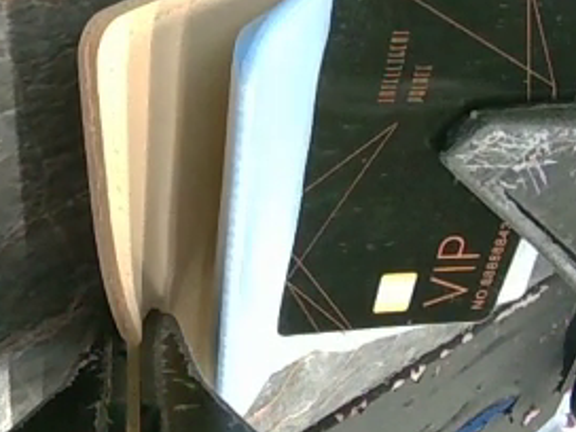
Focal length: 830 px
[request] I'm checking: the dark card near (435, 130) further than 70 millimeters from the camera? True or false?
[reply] true
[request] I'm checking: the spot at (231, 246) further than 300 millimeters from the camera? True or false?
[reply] false
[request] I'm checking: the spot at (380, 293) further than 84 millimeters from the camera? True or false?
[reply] true
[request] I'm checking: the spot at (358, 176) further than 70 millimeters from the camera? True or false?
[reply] true
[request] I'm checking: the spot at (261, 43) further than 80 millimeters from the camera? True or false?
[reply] true
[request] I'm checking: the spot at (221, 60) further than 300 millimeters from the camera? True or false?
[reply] false
